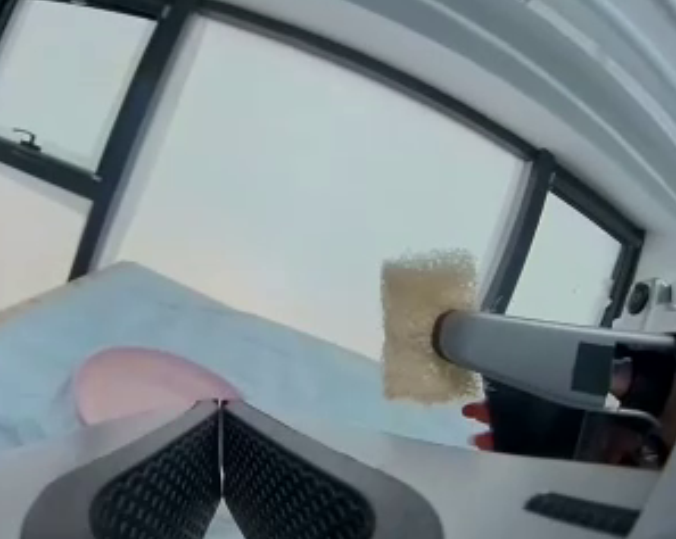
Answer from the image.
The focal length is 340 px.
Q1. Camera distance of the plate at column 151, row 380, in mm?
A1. Maybe 434 mm.

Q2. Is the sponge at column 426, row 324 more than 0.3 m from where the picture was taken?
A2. No.

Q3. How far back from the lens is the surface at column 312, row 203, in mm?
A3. Maybe 1362 mm.

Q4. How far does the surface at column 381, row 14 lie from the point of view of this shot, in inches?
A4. About 39.0 in.

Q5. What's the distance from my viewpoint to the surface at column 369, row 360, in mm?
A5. It's about 1115 mm away.

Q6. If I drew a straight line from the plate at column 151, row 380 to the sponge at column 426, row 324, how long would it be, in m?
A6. Close to 0.419 m.

